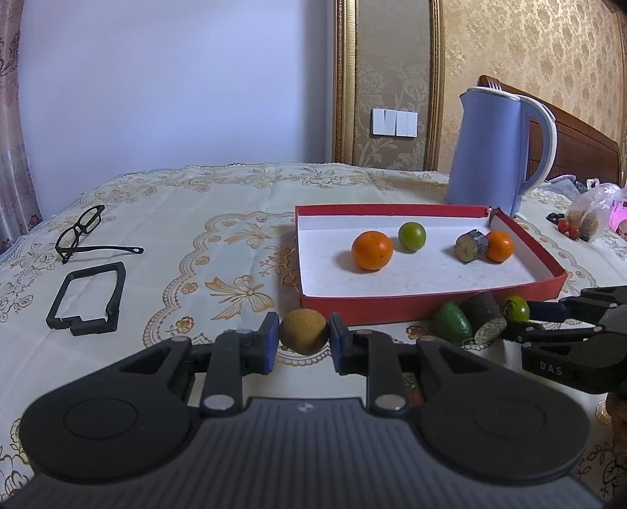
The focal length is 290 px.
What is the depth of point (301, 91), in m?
0.88
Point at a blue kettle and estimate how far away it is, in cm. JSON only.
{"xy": [488, 170], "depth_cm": 40.8}
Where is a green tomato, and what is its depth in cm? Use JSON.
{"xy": [412, 235], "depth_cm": 32.9}
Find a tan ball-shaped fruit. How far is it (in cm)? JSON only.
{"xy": [303, 331], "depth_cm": 12.8}
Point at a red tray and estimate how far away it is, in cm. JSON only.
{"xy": [325, 251], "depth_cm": 34.2}
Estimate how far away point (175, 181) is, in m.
0.60
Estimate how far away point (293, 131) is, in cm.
94.3
